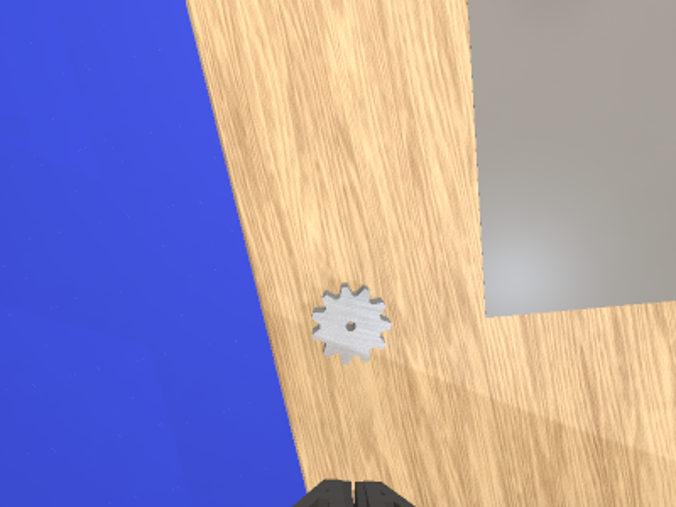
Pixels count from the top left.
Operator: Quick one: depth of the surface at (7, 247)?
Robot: About 131.7 cm.
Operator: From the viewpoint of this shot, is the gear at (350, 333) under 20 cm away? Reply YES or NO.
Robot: NO
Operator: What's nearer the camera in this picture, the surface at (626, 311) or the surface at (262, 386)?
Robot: It's the surface at (626, 311).
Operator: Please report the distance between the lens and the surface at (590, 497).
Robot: I'd say 43.3 cm.
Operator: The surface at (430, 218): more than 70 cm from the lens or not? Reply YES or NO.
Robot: NO
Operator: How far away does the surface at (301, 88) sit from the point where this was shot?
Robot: 40.7 cm.
